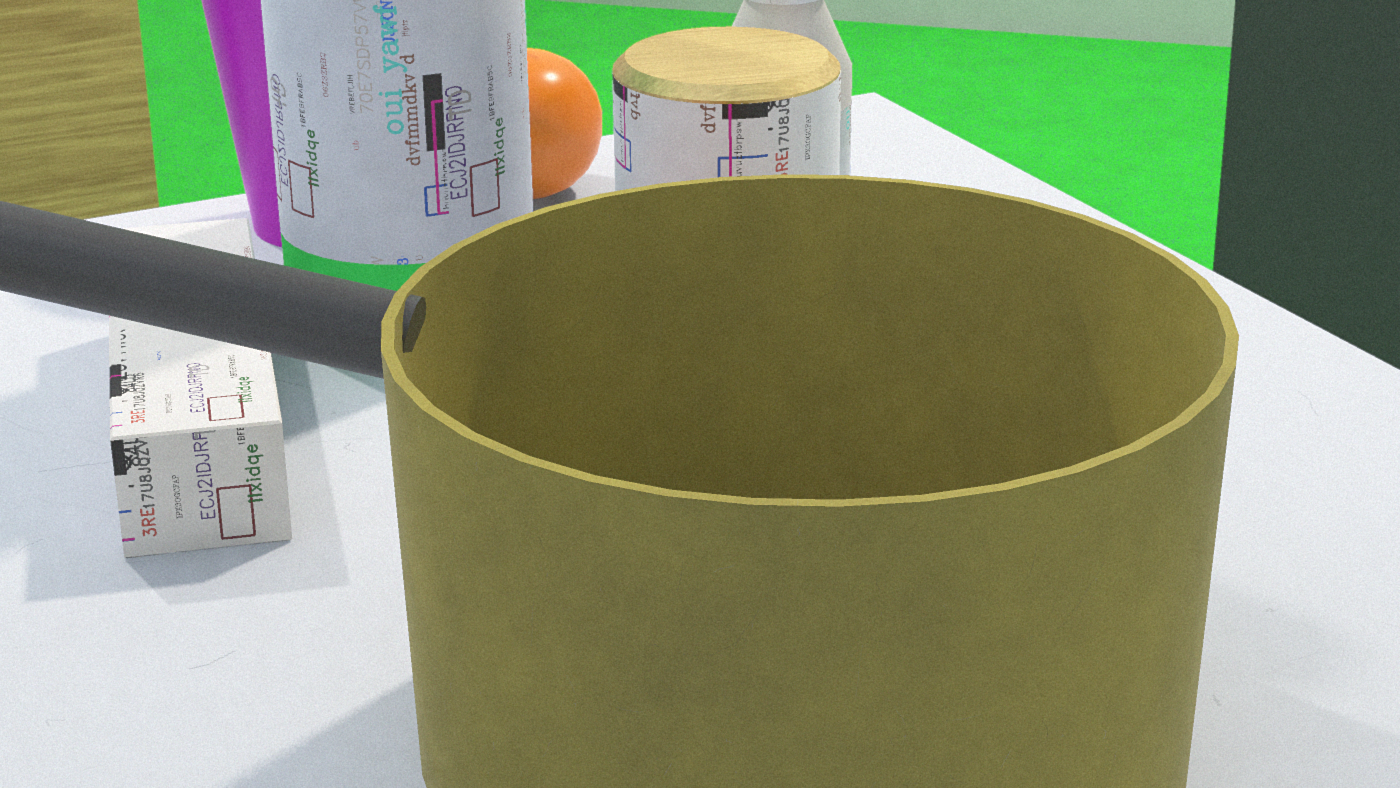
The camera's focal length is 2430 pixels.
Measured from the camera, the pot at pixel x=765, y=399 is 27 in away.
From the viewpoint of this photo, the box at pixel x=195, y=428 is 27 in away.
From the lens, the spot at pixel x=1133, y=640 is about 21 in away.
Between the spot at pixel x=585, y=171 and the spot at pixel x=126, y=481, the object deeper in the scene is the spot at pixel x=585, y=171.
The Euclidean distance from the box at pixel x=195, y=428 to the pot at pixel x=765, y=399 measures 6 in.
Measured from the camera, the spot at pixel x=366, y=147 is 31 in away.
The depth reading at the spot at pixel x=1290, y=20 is 95 in.
